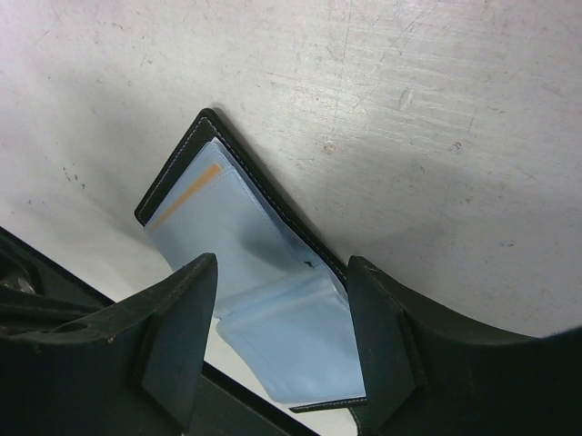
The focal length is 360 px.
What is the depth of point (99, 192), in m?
0.231
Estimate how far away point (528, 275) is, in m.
0.115
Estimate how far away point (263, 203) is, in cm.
14.8
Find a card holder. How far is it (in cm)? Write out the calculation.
Location: (282, 309)
Edges: (168, 160), (364, 401)
Apparent span = √((364 − 168)² + (401 − 160)²) = 311 px
True span ≈ 15.4 cm
Distance from the camera = focal length × true span ÷ apparent span = 360 × 15.4 ÷ 311 = 17.8 cm
